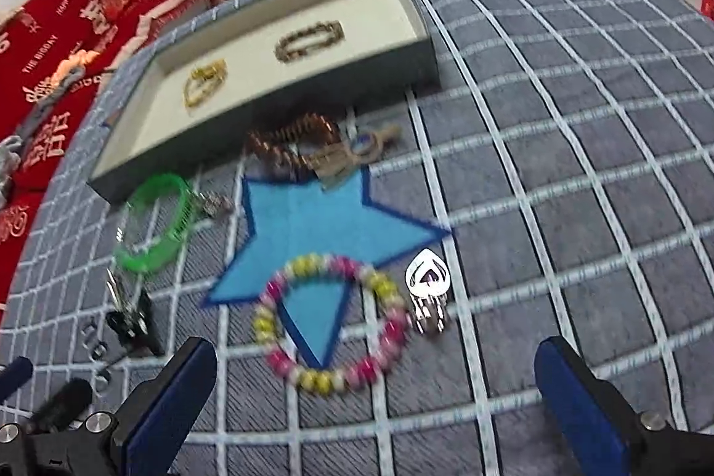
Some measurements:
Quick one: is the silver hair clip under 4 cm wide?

yes

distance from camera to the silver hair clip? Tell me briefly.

15.7 cm, roughly.

